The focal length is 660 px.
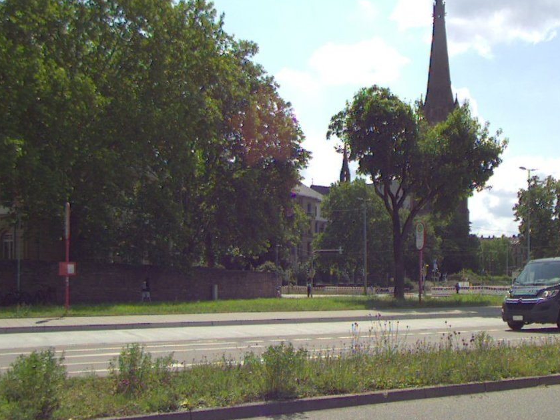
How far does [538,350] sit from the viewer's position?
32.3 ft

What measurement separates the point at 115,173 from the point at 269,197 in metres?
14.9

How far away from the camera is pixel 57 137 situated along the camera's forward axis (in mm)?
31277

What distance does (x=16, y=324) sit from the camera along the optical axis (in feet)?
58.9

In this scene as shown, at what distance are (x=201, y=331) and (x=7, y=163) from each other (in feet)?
42.8

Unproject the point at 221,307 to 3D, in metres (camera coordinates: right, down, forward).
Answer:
(-2.12, 3.43, 23.83)

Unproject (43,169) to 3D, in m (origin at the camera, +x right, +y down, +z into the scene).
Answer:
(-10.69, -1.74, 30.09)

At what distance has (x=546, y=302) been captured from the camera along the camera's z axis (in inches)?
752

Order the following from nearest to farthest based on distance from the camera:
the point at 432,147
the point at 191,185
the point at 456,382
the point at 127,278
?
the point at 456,382 < the point at 432,147 < the point at 127,278 < the point at 191,185

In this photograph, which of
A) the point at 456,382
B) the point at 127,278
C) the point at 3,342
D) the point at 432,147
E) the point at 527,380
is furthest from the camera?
the point at 127,278

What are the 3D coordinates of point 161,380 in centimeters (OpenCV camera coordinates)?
(-135, 185, 735)

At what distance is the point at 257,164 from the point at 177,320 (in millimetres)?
33843

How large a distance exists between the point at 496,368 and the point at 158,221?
3121 centimetres

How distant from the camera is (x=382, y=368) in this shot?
26.8 ft

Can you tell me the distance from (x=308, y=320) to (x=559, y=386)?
13.3 meters

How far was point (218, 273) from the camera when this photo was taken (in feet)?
163

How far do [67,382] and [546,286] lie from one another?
15.5 m

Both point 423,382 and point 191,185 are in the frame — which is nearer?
point 423,382

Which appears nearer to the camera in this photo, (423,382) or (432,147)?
(423,382)

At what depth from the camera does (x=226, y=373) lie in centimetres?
746

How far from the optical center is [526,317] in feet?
65.9

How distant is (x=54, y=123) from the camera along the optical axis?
97.2 ft

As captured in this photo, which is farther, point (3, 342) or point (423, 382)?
point (3, 342)
